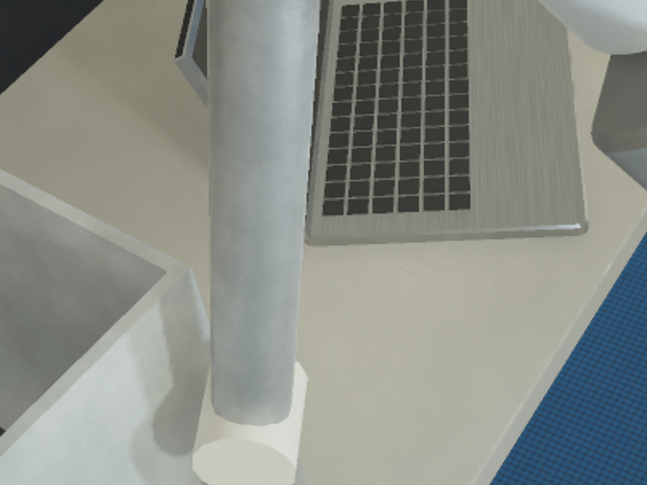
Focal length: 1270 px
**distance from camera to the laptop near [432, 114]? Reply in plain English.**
About 102.3 centimeters from the camera.

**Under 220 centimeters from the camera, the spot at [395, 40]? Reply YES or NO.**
YES

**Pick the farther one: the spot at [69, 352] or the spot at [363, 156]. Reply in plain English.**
the spot at [363, 156]

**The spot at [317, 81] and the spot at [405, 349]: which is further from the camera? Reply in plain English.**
The spot at [317, 81], I'd say.

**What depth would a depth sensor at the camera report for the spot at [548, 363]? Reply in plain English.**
I'd estimate 85.8 centimeters.

